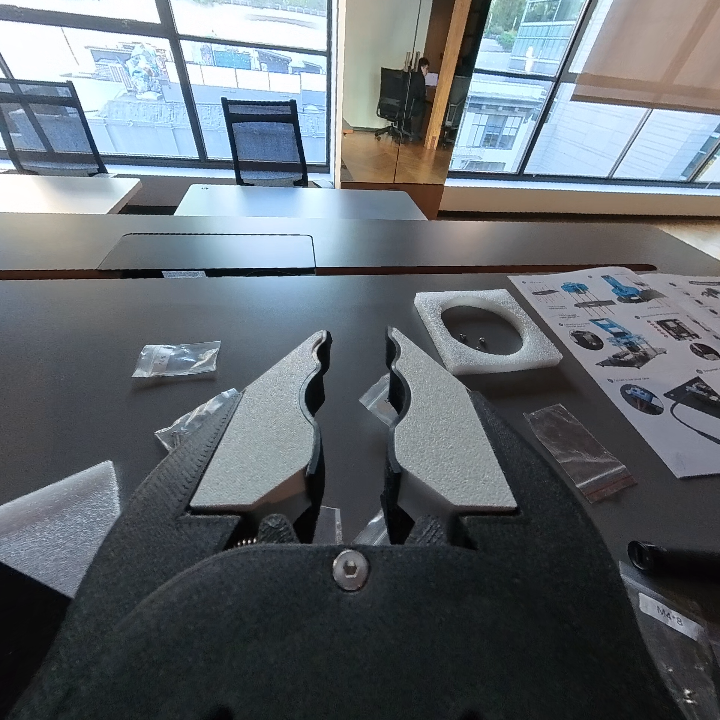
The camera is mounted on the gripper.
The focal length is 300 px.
What's the camera depth reading for the dark table seen at (x=97, y=389)? I need it in centimeters. Format: JSON

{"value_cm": 24.0}

What's the depth to the labelled bag seen at (x=681, y=631)? I need it in centimeters. Format: JSON

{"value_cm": 16.3}

Please report the distance between the lens and the black cylinder seen at (x=674, y=561). I need it in centimeters. Format: JSON

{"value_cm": 17.7}

